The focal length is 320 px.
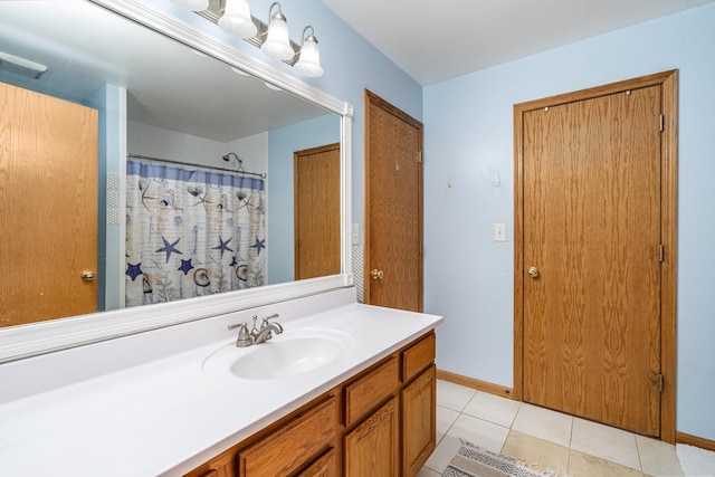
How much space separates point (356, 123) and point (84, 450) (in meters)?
1.75

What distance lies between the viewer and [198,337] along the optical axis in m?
1.13

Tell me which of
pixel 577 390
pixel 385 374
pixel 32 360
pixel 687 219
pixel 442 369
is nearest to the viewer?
pixel 32 360

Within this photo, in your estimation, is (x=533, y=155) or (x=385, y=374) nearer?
(x=385, y=374)

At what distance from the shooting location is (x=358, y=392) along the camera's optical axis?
1041mm

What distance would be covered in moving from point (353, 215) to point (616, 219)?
157cm

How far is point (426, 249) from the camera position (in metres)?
2.62

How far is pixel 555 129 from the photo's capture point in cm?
208

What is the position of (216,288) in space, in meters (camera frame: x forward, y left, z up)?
(1.25, 0.55, -0.20)

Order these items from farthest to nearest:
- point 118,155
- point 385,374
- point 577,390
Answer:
1. point 577,390
2. point 385,374
3. point 118,155

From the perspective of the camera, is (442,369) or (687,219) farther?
(442,369)

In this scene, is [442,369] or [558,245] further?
[442,369]

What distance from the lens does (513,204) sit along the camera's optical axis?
2230 mm

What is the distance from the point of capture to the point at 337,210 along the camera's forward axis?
1774mm

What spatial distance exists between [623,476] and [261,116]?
95.7 inches

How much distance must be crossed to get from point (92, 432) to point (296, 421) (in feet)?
1.41

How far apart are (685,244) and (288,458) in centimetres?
223

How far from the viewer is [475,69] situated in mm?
2348

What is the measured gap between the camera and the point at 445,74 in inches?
94.7

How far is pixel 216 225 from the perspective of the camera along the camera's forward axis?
4.25 feet

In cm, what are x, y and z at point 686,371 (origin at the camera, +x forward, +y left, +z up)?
(174, -179, -72)

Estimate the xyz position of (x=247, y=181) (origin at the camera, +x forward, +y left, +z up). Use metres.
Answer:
(1.41, 0.49, 0.25)

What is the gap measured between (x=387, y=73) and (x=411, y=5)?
52 cm
